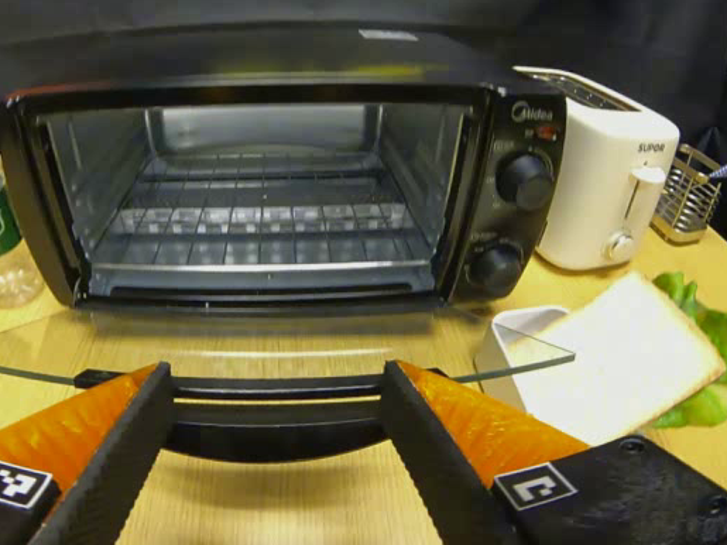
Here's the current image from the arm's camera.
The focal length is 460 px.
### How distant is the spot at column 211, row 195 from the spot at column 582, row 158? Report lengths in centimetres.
30.8 cm

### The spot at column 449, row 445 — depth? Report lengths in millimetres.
106 mm

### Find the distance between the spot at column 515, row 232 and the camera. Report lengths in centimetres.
27.2 cm

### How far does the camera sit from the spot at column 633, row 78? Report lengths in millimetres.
615 mm

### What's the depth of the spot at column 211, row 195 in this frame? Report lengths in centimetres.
36.5 cm

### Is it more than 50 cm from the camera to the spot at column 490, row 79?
no

